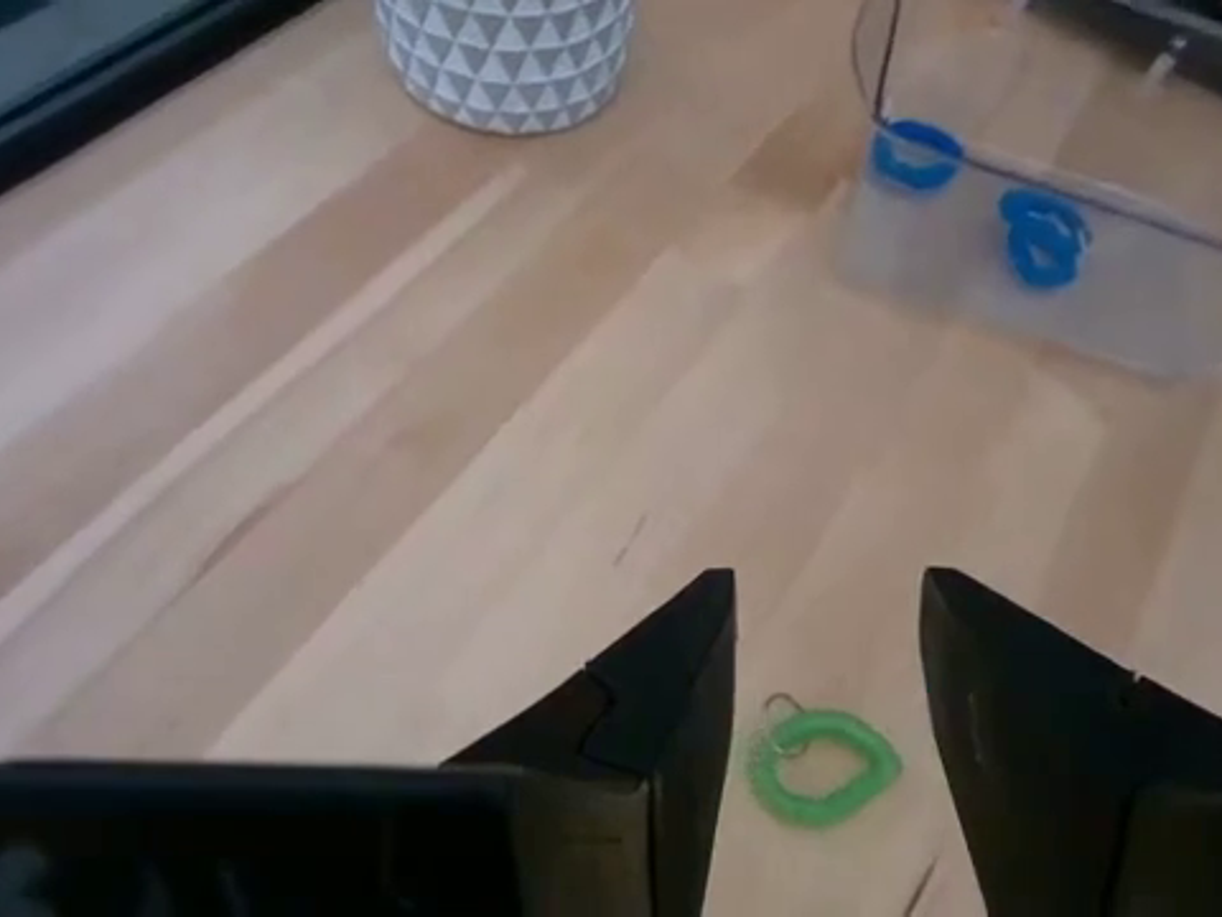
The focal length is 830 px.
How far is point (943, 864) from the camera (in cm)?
30.7
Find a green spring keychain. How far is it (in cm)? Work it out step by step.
Location: (805, 727)
Edges: (751, 747), (885, 789)
Span in the image = sqrt((885 - 751)**2 + (789 - 747)**2) = 140 px
Actual span ~ 5.3 cm
Depth = focal length * actual span / span in the image = 830 * 5.3 / 140 = 31.4 cm
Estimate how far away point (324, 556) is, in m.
0.314
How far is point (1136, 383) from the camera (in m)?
0.438
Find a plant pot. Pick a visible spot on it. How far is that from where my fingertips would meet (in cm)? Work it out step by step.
Where the fingertips would meet: pixel (807, 610), depth ~ 11.0 cm
Plant pot: pixel (510, 64), depth ~ 39.1 cm
Forward = object depth - fingertip depth = 39.1 - 11.0 = 28.1 cm
Right of the fingertips ~ -11.5 cm
Down from the fingertips ~ -21.1 cm
Distance = sqrt(forward**2 + right**2 + down**2) = sqrt(28.1**2 + (-11.5)**2 + (-21.1)**2) = 37.0 cm
